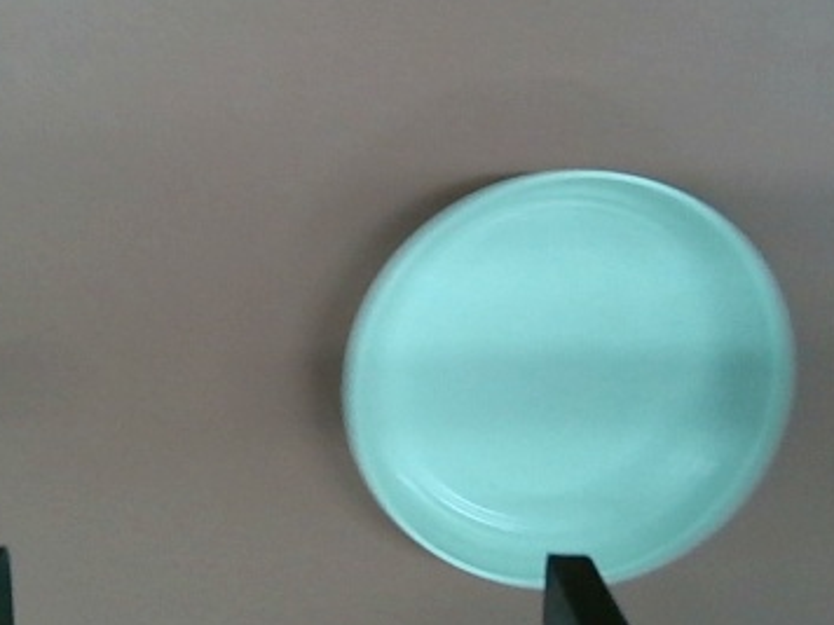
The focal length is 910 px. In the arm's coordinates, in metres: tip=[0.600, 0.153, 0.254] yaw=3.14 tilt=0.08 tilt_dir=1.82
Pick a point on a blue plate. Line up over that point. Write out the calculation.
Blue plate: at (570, 352)
Where the gripper would land: (304, 269)
Offset right in the picture ≈ 0.122 m
Offset up in the picture ≈ -0.041 m
Picture right, in the arm's axes = (cos(yaw), sin(yaw)) = (cos(3.14), sin(3.14)) = (-1.000, 0.002)
Picture up, in the arm's axes = (-sin(yaw), cos(yaw)) = (-0.002, -1.000)
Move = offset right × picture right + offset up × picture up = 0.122 × (-1.000, 0.002) + (-0.041) × (-0.002, -1.000) = (-0.122, 0.041) m
Target = tip + move = (0.600, 0.153) + (-0.122, 0.041) = (0.478, 0.194) m
Length of the move = √((-0.122)² + 0.041²) = 0.129 m
Already lined up (within 0.02 m)? 0.129 ≥ 0.02, so no
